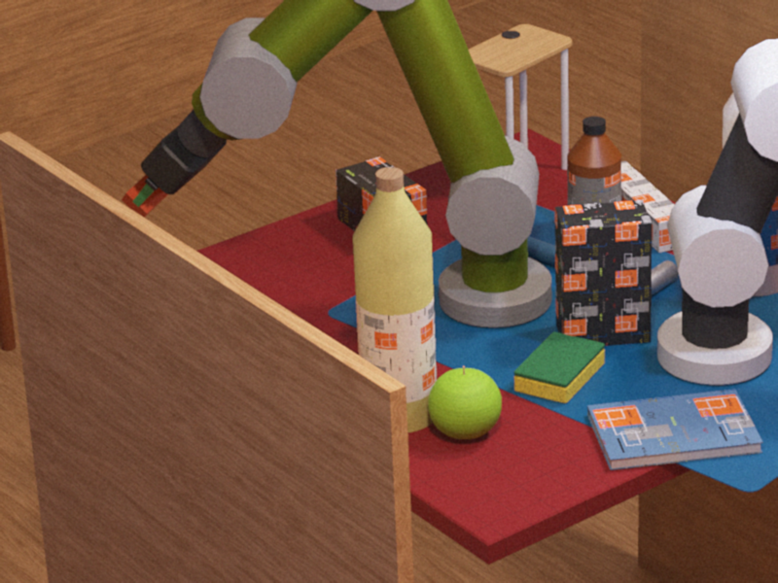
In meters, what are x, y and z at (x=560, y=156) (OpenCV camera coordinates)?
(0.235, -0.185, 3.766)

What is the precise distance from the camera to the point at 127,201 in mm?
3374

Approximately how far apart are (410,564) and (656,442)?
0.37 meters

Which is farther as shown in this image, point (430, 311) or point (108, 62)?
point (108, 62)

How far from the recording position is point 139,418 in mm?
3247

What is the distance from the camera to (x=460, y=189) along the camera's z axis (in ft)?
10.74

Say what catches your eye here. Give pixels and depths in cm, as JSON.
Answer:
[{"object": "book", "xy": [674, 429], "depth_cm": 310.4}, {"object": "bottle", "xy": [593, 166], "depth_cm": 347.9}]

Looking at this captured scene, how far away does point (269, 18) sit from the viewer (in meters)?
3.21

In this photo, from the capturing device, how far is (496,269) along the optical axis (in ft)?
10.97

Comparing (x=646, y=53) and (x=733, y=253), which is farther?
(x=646, y=53)

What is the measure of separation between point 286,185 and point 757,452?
2.65 m

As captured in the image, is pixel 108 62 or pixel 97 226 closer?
pixel 97 226

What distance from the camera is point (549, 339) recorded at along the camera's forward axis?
3.27m

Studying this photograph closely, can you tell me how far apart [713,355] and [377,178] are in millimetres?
472

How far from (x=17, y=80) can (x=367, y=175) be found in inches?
86.94

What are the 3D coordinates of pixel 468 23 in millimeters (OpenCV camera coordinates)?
(182, -616, 6319)

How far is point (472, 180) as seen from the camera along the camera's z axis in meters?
3.27

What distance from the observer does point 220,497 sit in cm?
314.1
